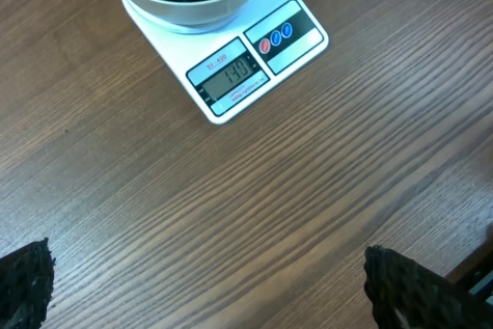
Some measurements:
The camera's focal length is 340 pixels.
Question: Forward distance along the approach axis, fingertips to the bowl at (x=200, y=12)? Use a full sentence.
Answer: Along the gripper's pointing direction, the bowl at (x=200, y=12) lies ahead of the fingertips by 222 millimetres.

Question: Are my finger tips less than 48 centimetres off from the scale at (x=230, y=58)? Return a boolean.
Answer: true

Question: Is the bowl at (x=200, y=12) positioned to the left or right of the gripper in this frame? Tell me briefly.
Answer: The bowl at (x=200, y=12) lies to the gripper's left.

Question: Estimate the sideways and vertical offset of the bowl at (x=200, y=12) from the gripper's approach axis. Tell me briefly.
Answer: Go 13 millimetres left and 47 millimetres up.

